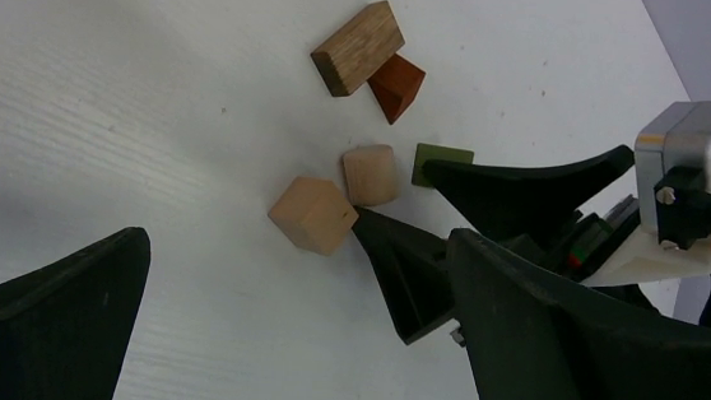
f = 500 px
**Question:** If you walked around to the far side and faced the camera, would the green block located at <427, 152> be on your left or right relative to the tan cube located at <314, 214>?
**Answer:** Left

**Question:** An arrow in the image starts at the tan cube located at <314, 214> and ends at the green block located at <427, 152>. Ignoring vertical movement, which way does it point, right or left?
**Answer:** Right

